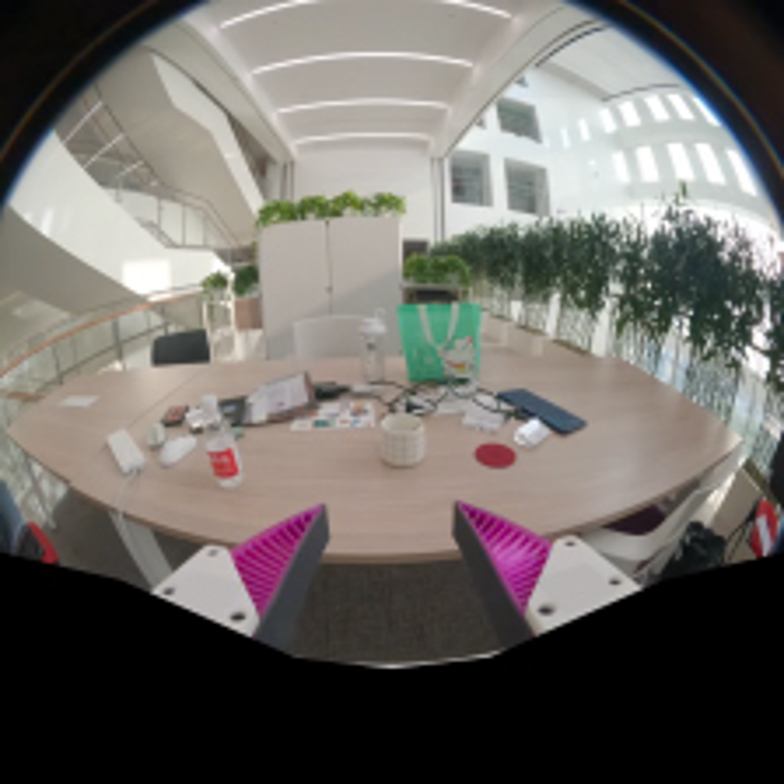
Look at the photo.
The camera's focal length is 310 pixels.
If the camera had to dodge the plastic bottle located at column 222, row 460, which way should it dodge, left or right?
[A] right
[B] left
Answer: [A]
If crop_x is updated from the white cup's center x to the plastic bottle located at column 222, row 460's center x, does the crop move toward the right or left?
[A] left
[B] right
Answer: [A]
